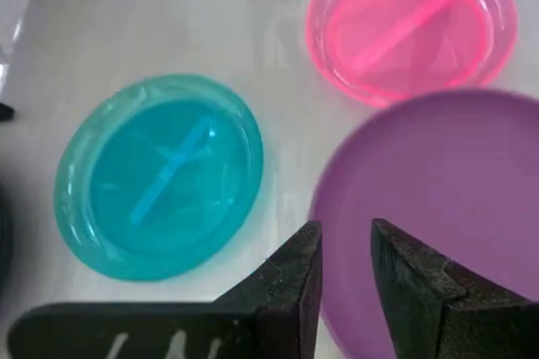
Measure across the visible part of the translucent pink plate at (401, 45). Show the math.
Physical size ≈ 15.2 cm
Opposite edges: (310, 50), (511, 50)
Apparent size = 511 - 310 = 201 px
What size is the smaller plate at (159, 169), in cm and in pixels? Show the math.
Physical size ≈ 15.9 cm
Opposite edges: (79, 257), (239, 97)
Apparent size = √((239 - 79)² + (257 - 97)²) = 226 px
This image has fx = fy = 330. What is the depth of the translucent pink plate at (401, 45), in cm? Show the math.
Distance = focal length × physical size / apparent size = 330 × 15.2 / 201 = 25.0 cm
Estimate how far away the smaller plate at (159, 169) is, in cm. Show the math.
Distance = focal length × physical size / apparent size = 330 × 15.9 / 226 = 23.2 cm
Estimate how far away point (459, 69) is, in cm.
24.9
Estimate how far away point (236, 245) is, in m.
0.22
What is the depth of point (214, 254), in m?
0.22
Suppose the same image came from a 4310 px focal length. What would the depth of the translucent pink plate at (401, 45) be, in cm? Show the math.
Distance = focal length × physical size / apparent size = 4310 × 15.2 / 201 = 325.9 cm
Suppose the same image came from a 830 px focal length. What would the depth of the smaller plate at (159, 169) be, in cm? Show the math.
Distance = focal length × physical size / apparent size = 830 × 15.9 / 226 = 58.4 cm
